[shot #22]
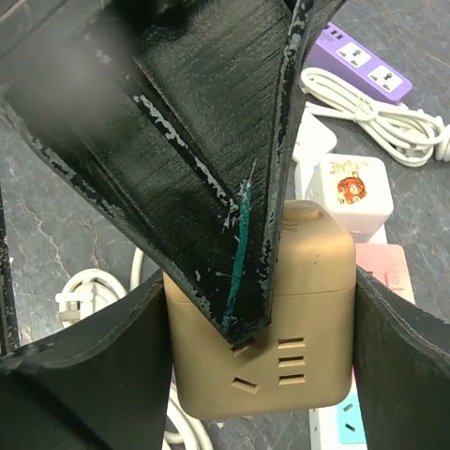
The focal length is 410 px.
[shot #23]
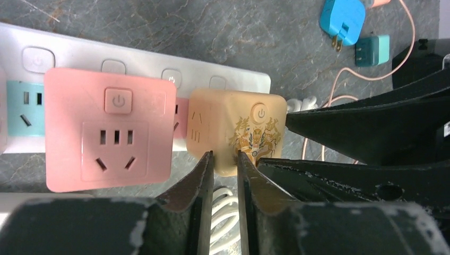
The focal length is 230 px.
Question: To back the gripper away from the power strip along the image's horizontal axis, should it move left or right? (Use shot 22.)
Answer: left

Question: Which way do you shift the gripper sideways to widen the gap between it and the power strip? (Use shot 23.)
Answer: right

